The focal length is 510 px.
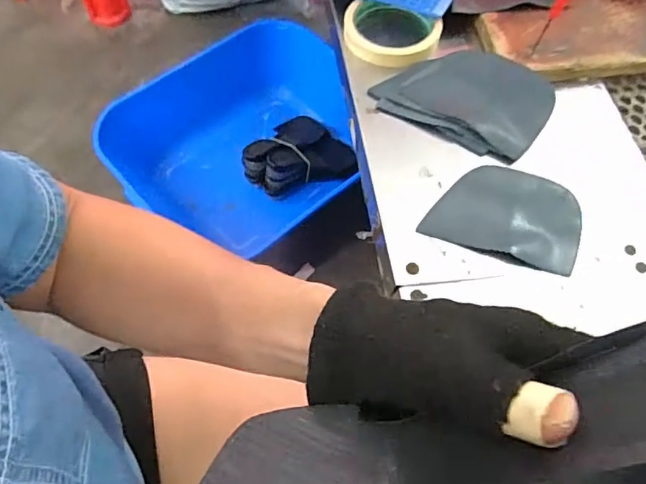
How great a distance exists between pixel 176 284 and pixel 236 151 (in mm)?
1088

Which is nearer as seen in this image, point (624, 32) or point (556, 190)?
point (556, 190)

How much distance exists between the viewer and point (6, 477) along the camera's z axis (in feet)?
0.58

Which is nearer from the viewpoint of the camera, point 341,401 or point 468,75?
point 341,401

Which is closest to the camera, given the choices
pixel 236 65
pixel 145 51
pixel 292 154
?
pixel 292 154

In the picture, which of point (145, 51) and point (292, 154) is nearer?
point (292, 154)

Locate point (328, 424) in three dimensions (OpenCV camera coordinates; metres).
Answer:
(0.002, 0.078, 0.219)

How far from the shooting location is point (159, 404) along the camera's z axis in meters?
0.43

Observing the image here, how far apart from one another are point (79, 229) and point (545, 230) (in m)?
0.33

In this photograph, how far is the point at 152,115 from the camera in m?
1.35

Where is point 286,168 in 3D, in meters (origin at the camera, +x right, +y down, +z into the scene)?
(-0.085, -0.173, 1.192)

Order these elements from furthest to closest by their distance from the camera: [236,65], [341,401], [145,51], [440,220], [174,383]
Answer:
[145,51], [236,65], [174,383], [440,220], [341,401]

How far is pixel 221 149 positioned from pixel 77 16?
69.0cm

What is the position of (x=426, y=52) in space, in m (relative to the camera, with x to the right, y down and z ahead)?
(0.098, -0.180, 0.482)

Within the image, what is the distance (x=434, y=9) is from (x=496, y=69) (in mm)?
84

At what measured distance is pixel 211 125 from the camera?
52.92 inches

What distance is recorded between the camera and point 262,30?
4.246 ft

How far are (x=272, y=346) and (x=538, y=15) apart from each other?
16.89 inches

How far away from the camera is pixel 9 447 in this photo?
178 mm

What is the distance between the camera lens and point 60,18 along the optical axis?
1568mm

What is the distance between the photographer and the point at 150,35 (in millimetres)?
1530

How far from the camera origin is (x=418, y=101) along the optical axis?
456 mm

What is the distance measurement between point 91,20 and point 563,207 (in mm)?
1589
